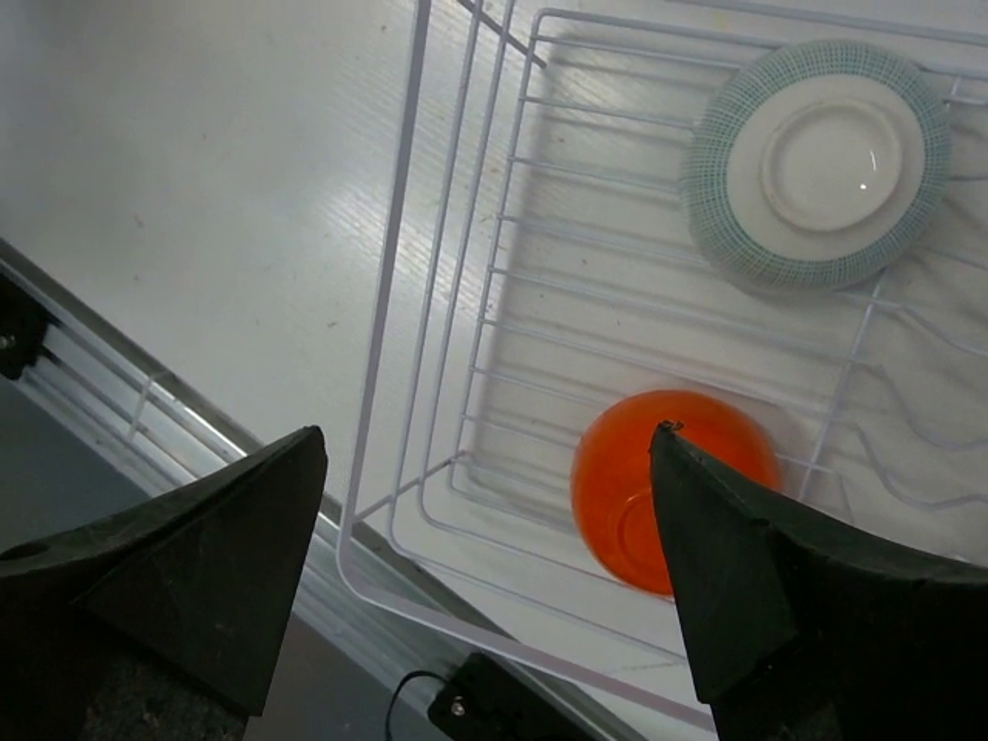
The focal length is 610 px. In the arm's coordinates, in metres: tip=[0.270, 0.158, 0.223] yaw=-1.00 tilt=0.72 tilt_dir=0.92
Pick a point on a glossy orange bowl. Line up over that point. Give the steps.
Glossy orange bowl: pixel (612, 479)
Spot straight below the gripper: (607, 326)
Offset right in the picture ≈ 0.015 m
Offset up in the picture ≈ -0.063 m
Picture right, in the arm's axes = (cos(yaw), sin(yaw)) = (cos(-1.00), sin(-1.00)) = (0.540, -0.841)
Picture up, in the arm's axes = (-sin(yaw), cos(yaw)) = (0.841, 0.540)
Move = offset right · picture right + offset up · picture up = 0.015 · (0.540, -0.841) + (-0.063) · (0.841, 0.540) = (-0.045, -0.047) m
Goal = tip + move = (0.270, 0.158) + (-0.045, -0.047) = (0.225, 0.111) m
Distance to move = √((-0.045)² + (-0.047)²) = 0.065 m
Lined up before moving (within 0.02 m)? 0.065 ≥ 0.02, so no
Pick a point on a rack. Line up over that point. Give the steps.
Rack: pixel (571, 297)
Spot straight below the gripper: (607, 326)
Offset right in the picture ≈ -0.020 m
Offset up in the picture ≈ 0.017 m
Picture right, in the arm's axes = (cos(yaw), sin(yaw)) = (cos(-1.00), sin(-1.00)) = (0.540, -0.841)
Picture up, in the arm's axes = (-sin(yaw), cos(yaw)) = (0.841, 0.540)
Move = offset right · picture right + offset up · picture up = -0.020 · (0.540, -0.841) + 0.017 · (0.841, 0.540) = (0.003, 0.026) m
Goal = tip + move = (0.270, 0.158) + (0.003, 0.026) = (0.273, 0.184) m
Distance to move = √(0.003² + 0.026²) = 0.026 m
Lined up before moving (within 0.02 m)? 0.026 ≥ 0.02, so no
